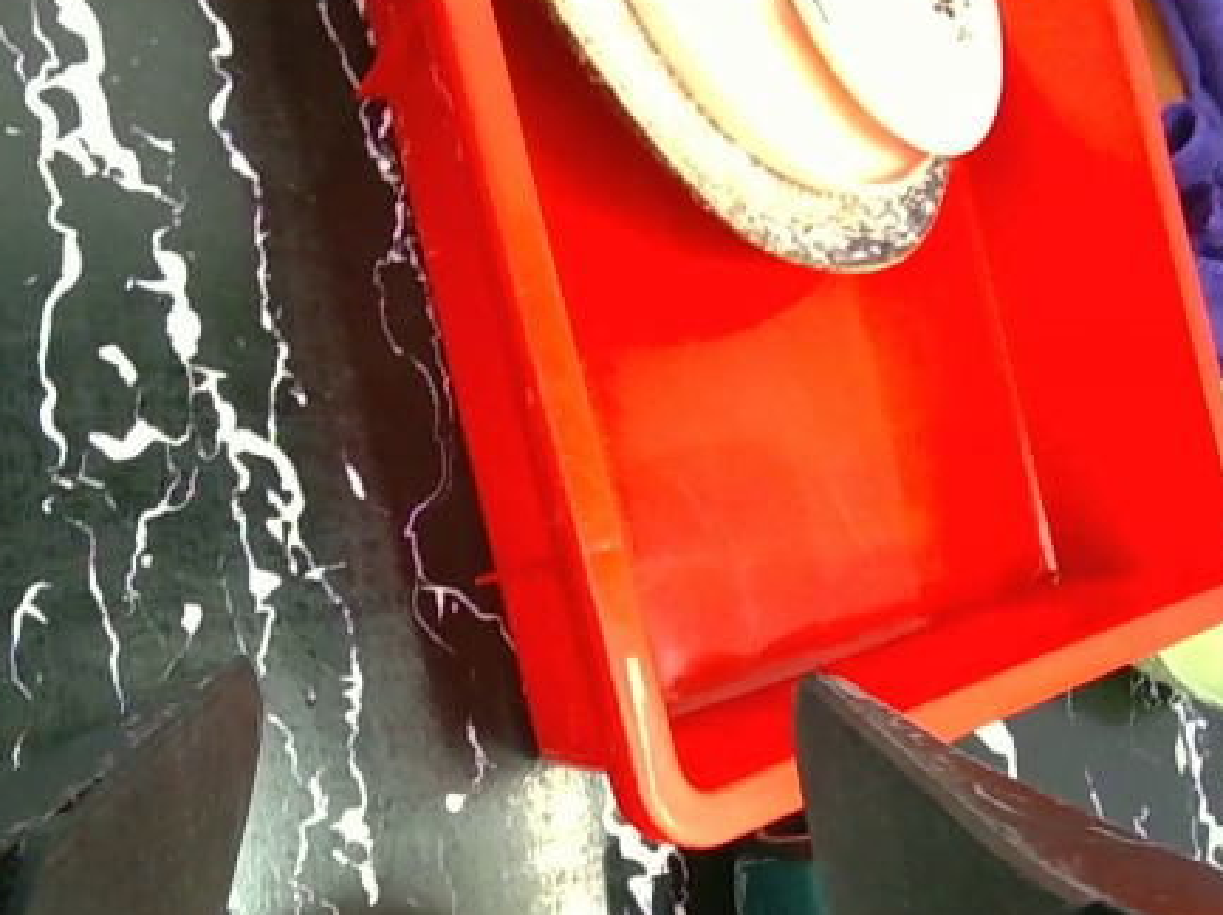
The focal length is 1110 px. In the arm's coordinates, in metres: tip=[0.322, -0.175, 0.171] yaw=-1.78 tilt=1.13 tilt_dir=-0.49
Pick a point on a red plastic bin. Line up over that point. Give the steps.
Red plastic bin: at (941, 481)
Spot straight below the gripper: (223, 724)
Gap right in the image ≈ 0.269 m
Gap up in the image ≈ 0.101 m
Image right, in the arm's axes = (cos(yaw), sin(yaw)) = (cos(-1.78), sin(-1.78)) = (-0.208, -0.978)
Image up, in the arm's axes = (-sin(yaw), cos(yaw)) = (0.978, -0.208)
Move = gap right · image right + gap up · image up = 0.269 · (-0.208, -0.978) + 0.101 · (0.978, -0.208) = (0.043, -0.284) m
New position = tip + move = (0.322, -0.175) + (0.043, -0.284) = (0.365, -0.459) m
Distance to move = √(0.043² + (-0.284)²) = 0.287 m
Lined up before the move (within 0.02 m)? 0.287 ≥ 0.02, so no
